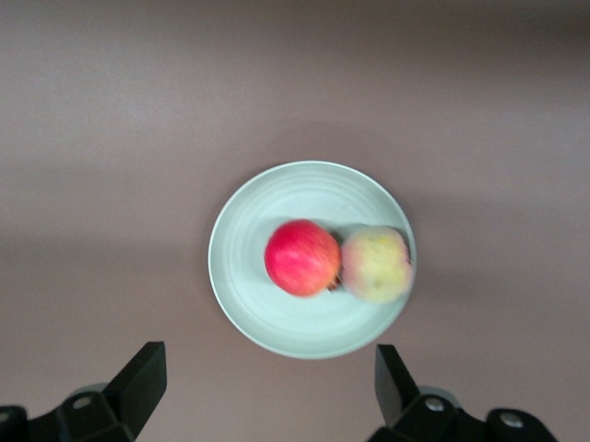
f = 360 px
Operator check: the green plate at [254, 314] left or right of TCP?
Left.
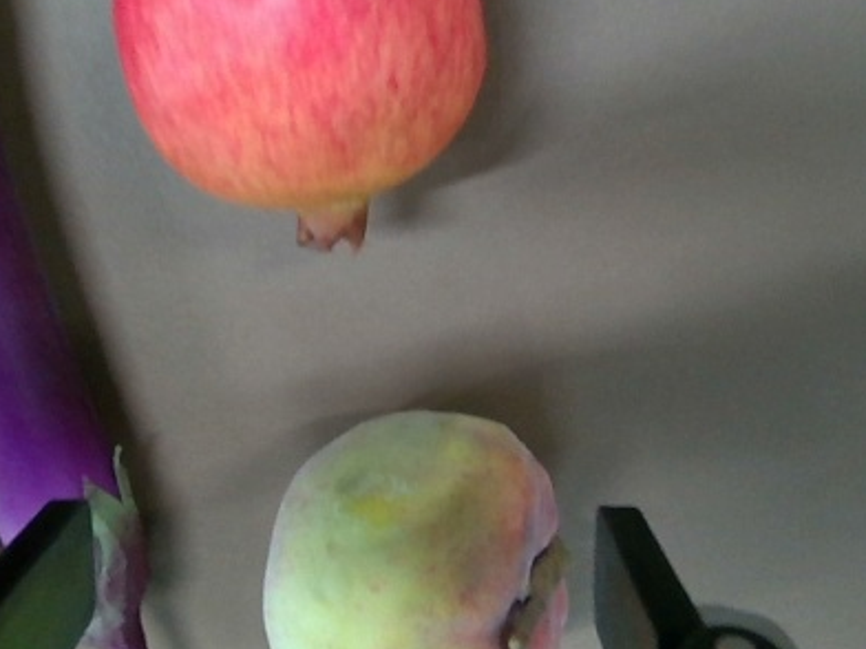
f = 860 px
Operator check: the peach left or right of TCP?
Right.
